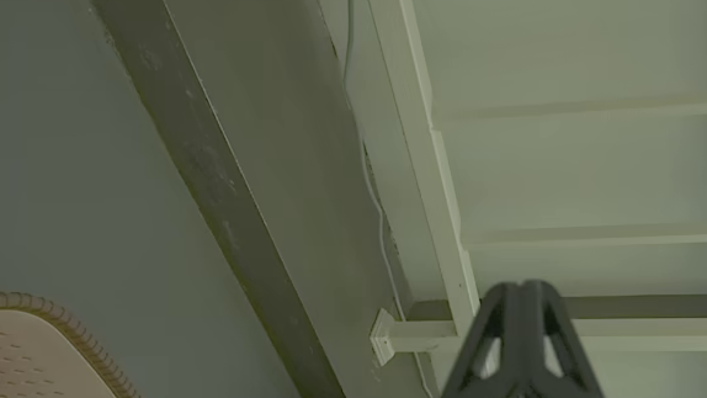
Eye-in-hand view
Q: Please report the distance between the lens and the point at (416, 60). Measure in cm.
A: Its depth is about 74.4 centimeters.
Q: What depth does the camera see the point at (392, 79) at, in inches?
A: About 29.9 inches from the camera.
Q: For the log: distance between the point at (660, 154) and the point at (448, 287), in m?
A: I'd say 0.449 meters.
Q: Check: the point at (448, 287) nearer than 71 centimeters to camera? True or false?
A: false
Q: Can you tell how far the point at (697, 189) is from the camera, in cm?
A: About 99.2 centimeters.
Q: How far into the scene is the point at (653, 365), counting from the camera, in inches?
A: I'd say 42.9 inches.
